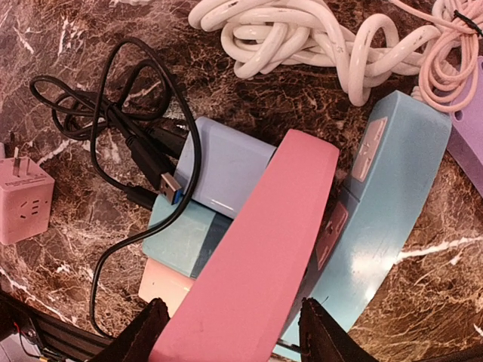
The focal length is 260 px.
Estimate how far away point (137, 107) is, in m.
0.175
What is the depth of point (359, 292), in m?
0.107
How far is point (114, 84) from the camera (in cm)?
17.7
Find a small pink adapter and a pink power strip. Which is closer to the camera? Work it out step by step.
Small pink adapter: at (26, 185), depth ≈ 17.3 cm
Pink power strip: at (230, 318), depth ≈ 6.5 cm
Comparison: 6.5 < 17.3
Answer: pink power strip
